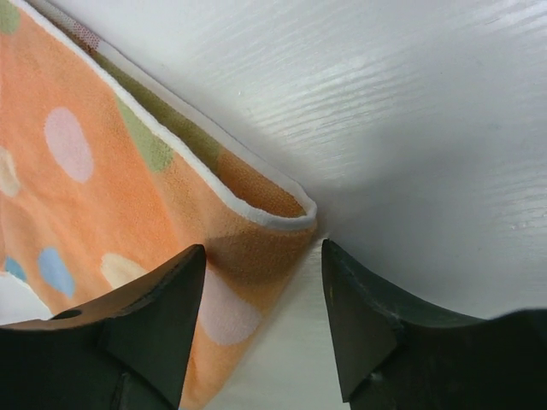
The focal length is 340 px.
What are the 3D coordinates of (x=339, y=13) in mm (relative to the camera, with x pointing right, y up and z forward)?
(22, 66, 114)

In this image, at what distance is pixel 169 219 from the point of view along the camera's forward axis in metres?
0.158

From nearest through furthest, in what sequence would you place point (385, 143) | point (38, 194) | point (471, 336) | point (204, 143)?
point (471, 336)
point (385, 143)
point (204, 143)
point (38, 194)

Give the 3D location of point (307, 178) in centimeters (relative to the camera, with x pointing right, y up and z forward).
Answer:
(1.3, 1.2, 14.0)

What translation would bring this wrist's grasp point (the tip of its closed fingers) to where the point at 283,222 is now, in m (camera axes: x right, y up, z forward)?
(0.008, 0.014, -0.022)

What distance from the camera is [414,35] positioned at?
10.6 cm

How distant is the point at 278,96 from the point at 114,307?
0.096 m

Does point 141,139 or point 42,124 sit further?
point 42,124

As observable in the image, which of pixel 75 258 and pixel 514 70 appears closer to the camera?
pixel 514 70

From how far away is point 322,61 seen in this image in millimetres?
122

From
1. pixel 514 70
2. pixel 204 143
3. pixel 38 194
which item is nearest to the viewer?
pixel 514 70

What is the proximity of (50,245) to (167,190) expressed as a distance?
166 millimetres

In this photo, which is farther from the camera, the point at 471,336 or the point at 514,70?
the point at 514,70

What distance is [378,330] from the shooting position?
6.6 centimetres

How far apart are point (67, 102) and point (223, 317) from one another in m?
0.136

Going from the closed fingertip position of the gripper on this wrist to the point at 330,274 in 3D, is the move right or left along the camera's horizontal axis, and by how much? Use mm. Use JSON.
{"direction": "right", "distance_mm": 25}

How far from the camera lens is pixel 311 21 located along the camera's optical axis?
0.393 ft

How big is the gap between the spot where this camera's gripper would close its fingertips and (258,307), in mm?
28

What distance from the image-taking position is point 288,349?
0.178 metres

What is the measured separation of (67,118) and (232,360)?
15.6 cm

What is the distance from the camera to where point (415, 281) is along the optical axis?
5.20 inches

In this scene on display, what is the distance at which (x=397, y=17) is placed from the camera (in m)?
0.107

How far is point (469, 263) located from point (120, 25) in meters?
0.185

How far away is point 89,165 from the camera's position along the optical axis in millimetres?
183

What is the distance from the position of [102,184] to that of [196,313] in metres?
0.098

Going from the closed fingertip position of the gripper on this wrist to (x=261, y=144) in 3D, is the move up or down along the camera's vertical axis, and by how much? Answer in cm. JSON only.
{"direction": "up", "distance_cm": 4.6}

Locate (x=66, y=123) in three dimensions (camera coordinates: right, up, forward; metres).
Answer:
(-0.113, 0.046, 0.181)
